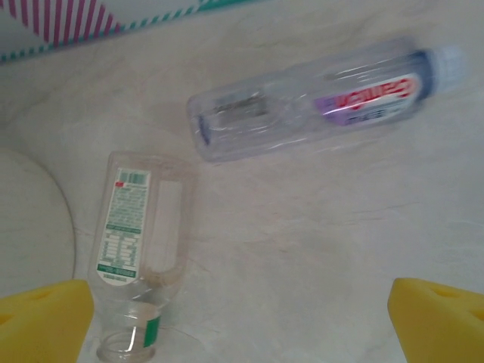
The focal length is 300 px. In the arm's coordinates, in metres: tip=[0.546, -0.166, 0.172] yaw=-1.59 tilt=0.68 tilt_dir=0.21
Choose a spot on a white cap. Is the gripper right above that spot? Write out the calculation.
White cap: pixel (448, 60)
Spot straight below the gripper: (271, 264)
Gap right in the picture ≈ 0.119 m
Gap up in the picture ≈ 0.127 m
Picture right, in the arm's axes = (cos(yaw), sin(yaw)) = (cos(-1.59), sin(-1.59)) = (-0.019, -1.000)
Picture up, in the arm's axes = (-sin(yaw), cos(yaw)) = (1.000, -0.019)
Move = gap right × picture right + gap up × picture up = 0.119 × (-0.019, -1.000) + 0.127 × (1.000, -0.019) = (0.125, -0.121) m
Target = tip + move = (0.546, -0.166) + (0.125, -0.121) = (0.671, -0.287) m
Distance to move = √(0.125² + (-0.121)²) = 0.174 m
Lined up (within 0.02 m)? 0.174 ≥ 0.02, so no
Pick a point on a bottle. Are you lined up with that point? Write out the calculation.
Bottle: pixel (376, 83)
Spot straight below the gripper: (271, 264)
Gap right in the picture ≈ 0.072 m
Gap up in the picture ≈ 0.111 m
Picture right, in the arm's axes = (cos(yaw), sin(yaw)) = (cos(-1.59), sin(-1.59)) = (-0.019, -1.000)
Picture up, in the arm's axes = (-sin(yaw), cos(yaw)) = (1.000, -0.019)
Move = gap right × picture right + gap up × picture up = 0.072 × (-0.019, -1.000) + 0.111 × (1.000, -0.019) = (0.110, -0.074) m
Target = tip + move = (0.546, -0.166) + (0.110, -0.074) = (0.656, -0.240) m
Distance to move = √(0.110² + (-0.074)²) = 0.133 m
Lined up (within 0.02 m)? 0.133 ≥ 0.02, so no
